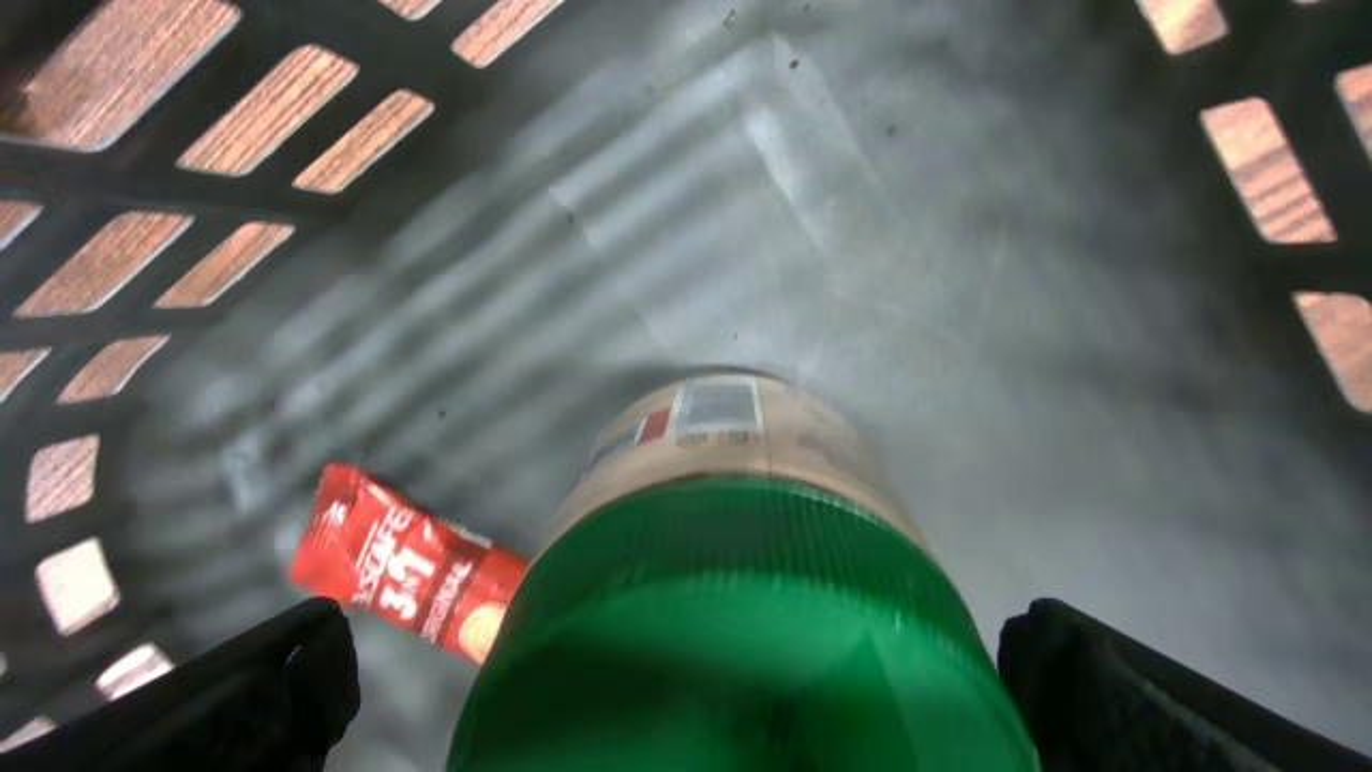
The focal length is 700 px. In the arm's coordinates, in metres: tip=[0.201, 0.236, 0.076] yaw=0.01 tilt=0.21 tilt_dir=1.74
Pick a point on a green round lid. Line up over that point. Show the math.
Green round lid: pixel (740, 633)
Where the gripper would land: (692, 473)
Error right in the image ≈ 0.007 m
Error up in the image ≈ 0.016 m, ignoring height (the point only appears below the landing spot because of the viewpoint)
Image right, in the arm's axes = (cos(yaw), sin(yaw)) = (cos(0.01), sin(0.01)) = (1.000, 0.010)
Image up, in the arm's axes = (-sin(yaw), cos(yaw)) = (-0.010, 1.000)
Move = error right · image right + error up · image up = 0.007 · (1.000, 0.010) + 0.016 · (-0.010, 1.000) = (0.007, 0.016) m
New position = tip + move = (0.201, 0.236) + (0.007, 0.016) = (0.208, 0.252) m
Length of the move = √(0.007² + 0.016²) = 0.017 m
Lined up before the move (within 0.02 m)? 0.017 < 0.02, so yes
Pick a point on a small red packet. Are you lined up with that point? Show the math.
Small red packet: pixel (393, 560)
Where the gripper would land: (692, 473)
Error right in the image ≈ -0.065 m
Error up in the image ≈ -0.019 m
Image right, in the arm's axes = (cos(yaw), sin(yaw)) = (cos(0.01), sin(0.01)) = (1.000, 0.010)
Image up, in the arm's axes = (-sin(yaw), cos(yaw)) = (-0.010, 1.000)
Move = error right · image right + error up · image up = -0.065 · (1.000, 0.010) + (-0.019) · (-0.010, 1.000) = (-0.065, -0.020) m
New position = tip + move = (0.201, 0.236) + (-0.065, -0.020) = (0.136, 0.216) m
Length of the move = √((-0.065)² + (-0.020)²) = 0.068 m
Lined up (within 0.02 m)? 0.068 ≥ 0.02, so no
